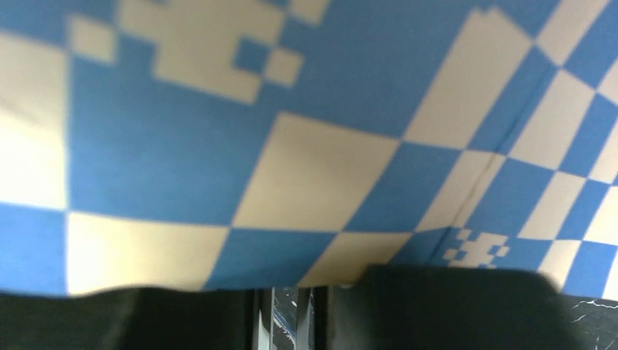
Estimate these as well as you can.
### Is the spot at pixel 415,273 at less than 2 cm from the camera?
No.

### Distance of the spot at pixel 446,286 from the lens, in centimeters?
I'd say 3.3 cm.

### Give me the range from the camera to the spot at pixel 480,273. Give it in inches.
Approximately 1.4 in.

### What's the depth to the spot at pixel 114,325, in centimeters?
The spot at pixel 114,325 sits about 3.6 cm away.

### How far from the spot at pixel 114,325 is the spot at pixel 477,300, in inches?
Close to 1.6 in.

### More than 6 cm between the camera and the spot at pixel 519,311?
No.

